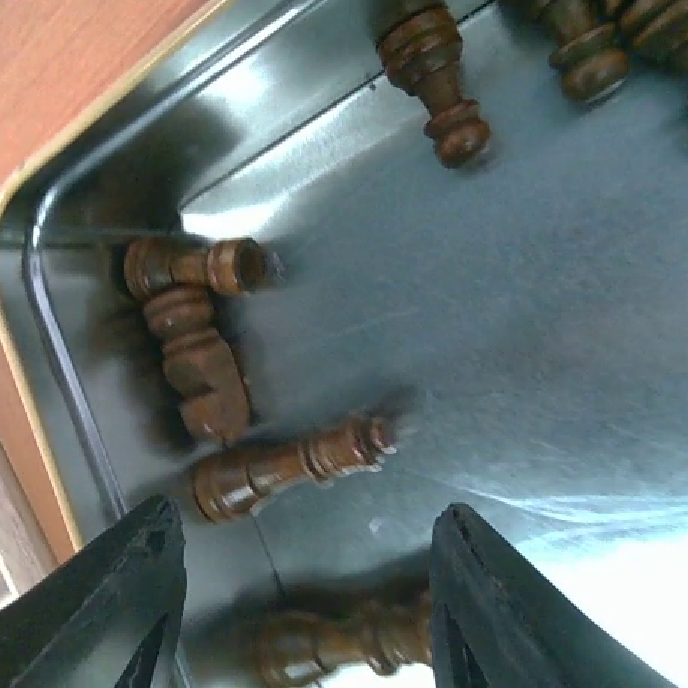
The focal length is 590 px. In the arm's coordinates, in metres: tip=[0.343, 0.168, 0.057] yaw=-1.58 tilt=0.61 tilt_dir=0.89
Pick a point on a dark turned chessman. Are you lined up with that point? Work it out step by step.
Dark turned chessman: at (234, 478)
Going straight down, the gripper lands at: (396, 457)
Error right in the image ≈ -0.037 m
Error up in the image ≈ -0.008 m
Image right, in the arm's axes = (cos(yaw), sin(yaw)) = (cos(-1.58), sin(-1.58)) = (-0.009, -1.000)
Image up, in the arm's axes = (-sin(yaw), cos(yaw)) = (1.000, -0.009)
Move = error right · image right + error up · image up = -0.037 · (-0.009, -1.000) + (-0.008) · (1.000, -0.009) = (-0.008, 0.037) m
Goal = tip + move = (0.343, 0.168) + (-0.008, 0.037) = (0.335, 0.205) m
Length of the move = √((-0.008)² + 0.037²) = 0.038 m
Lined up (within 0.02 m)? 0.038 ≥ 0.02, so no
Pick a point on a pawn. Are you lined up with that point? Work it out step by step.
Pawn: at (420, 51)
Going straight down, the gripper lands at: (396, 457)
Error right in the image ≈ 0.006 m
Error up in the image ≈ 0.082 m
Image right, in the arm's axes = (cos(yaw), sin(yaw)) = (cos(-1.58), sin(-1.58)) = (-0.009, -1.000)
Image up, in the arm's axes = (-sin(yaw), cos(yaw)) = (1.000, -0.009)
Move = error right · image right + error up · image up = 0.006 · (-0.009, -1.000) + 0.082 · (1.000, -0.009) = (0.082, -0.007) m
Goal = tip + move = (0.343, 0.168) + (0.082, -0.007) = (0.425, 0.161) m
Length of the move = √(0.082² + (-0.007)²) = 0.082 m
Lined up (within 0.02 m)? 0.082 ≥ 0.02, so no
